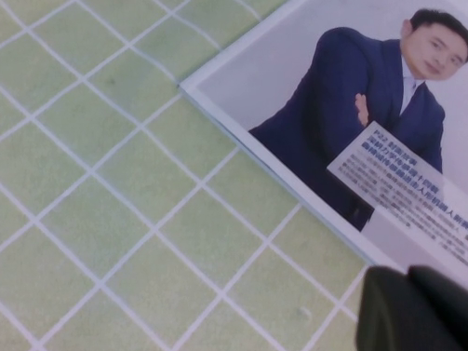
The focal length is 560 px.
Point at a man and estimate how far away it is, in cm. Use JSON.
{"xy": [348, 99], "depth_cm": 35.1}
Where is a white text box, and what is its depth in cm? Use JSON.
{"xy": [408, 192], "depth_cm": 32.9}
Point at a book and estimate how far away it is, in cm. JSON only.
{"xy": [283, 61], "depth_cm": 35.6}
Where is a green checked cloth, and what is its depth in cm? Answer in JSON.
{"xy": [41, 164], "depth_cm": 30.2}
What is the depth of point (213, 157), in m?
0.319
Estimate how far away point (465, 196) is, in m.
0.333
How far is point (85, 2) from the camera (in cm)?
35.2
